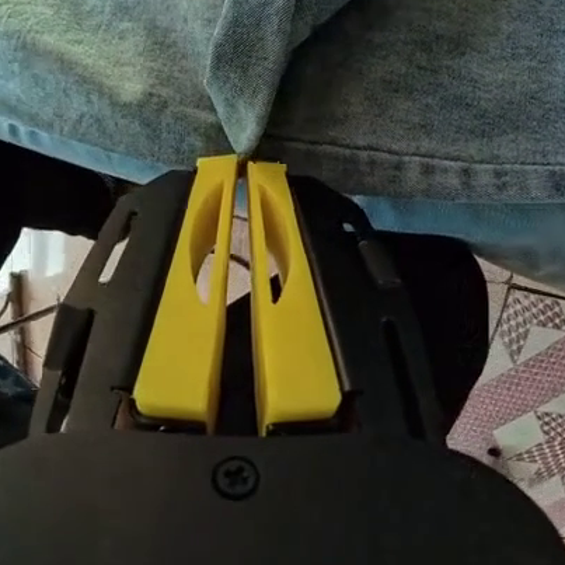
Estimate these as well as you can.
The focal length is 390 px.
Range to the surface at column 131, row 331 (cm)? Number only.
7.2
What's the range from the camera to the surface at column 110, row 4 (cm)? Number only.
18.5
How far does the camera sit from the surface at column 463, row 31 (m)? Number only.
0.152
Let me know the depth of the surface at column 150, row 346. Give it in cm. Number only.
7.1
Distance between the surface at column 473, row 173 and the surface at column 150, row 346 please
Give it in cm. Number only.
16.0
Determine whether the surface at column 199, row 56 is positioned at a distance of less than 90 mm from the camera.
No
